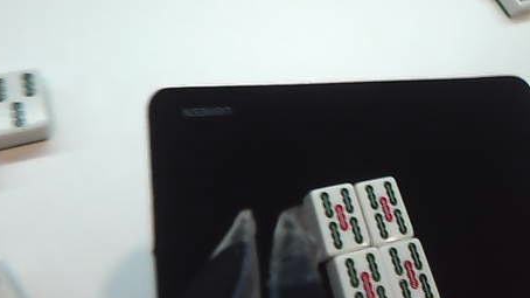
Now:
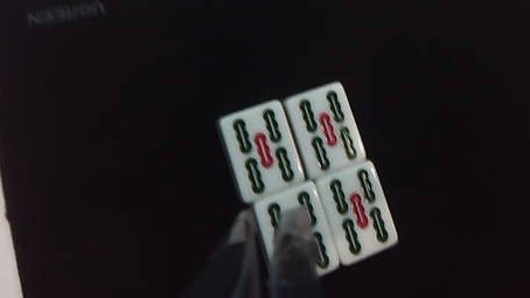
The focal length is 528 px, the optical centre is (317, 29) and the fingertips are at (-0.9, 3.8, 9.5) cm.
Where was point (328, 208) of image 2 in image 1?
[388, 268]
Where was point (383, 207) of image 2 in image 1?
[428, 274]
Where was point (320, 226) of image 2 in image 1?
[383, 281]
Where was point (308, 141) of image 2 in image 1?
[372, 216]
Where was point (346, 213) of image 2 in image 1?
[401, 274]
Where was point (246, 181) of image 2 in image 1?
[330, 239]
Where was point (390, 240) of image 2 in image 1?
out of view
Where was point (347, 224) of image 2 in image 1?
[402, 284]
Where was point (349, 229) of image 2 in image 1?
[404, 288]
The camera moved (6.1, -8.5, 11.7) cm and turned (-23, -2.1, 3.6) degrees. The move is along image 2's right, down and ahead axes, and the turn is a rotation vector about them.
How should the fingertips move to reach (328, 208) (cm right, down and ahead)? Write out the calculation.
Same point in image 1: (388, 268)
Lens distortion: small
Without the rotation = (388, 268) rotated by (23, 2.1, -3.6) degrees = (408, 37)
Disparity in y = 37 - 208 = -171 px
Pixels from centre = 37 - 29 = 8 px
Depth = (focal length × move down - pixels from centre × move ahead) / disparity = (528 × (-8.5) - 8 × 11.7) / (-171) = (-4488 - 93.6) / (-171) = -4581.6 / (-171) = 26.8 cm
Right of the camera = (x - centre x) × depth / focal length = (328 - 317) × 26.8 / 528 = 0.6 cm
Down from the camera = (y - centre y) × depth / focal length = (208 - 29) × 26.8 / 528 = 9.1 cm
From the fingertips = (right, down, depth) - fingertips = (0.6, 9.1, 26.8) - (-0.9, 3.8, 9.5) = (1.5, 5.3, 17.3) cm
If I closed now, would that point be between the fingertips? no
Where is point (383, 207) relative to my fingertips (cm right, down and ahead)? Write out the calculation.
Same point in image 1: (428, 274)
Lens distortion: small
Without the rotation = (428, 274) rotated by (23, 2.1, -3.6) degrees = (445, 40)
Disparity in y = 40 - 207 = -167 px
Pixels from centre = 40 - 29 = 11 px
Depth = (focal length × move down - pixels from centre × move ahead) / disparity = (528 × (-8.5) - 11 × 11.7) / (-167) = (-4488 - 128.7) / (-167) = -4616.7 / (-167) = 27.6 cm
Right of the camera = (x - centre x) × depth / focal length = (383 - 317) × 27.6 / 528 = 3.5 cm
Down from the camera = (y - centre y) × depth / focal length = (207 - 29) × 27.6 / 528 = 9.3 cm
From the fingertips = (right, down, depth) - fingertips = (3.5, 9.3, 27.6) - (-0.9, 3.8, 9.5) = (4.4, 5.5, 18.1) cm
If I closed now, would that point be between the fingertips? no
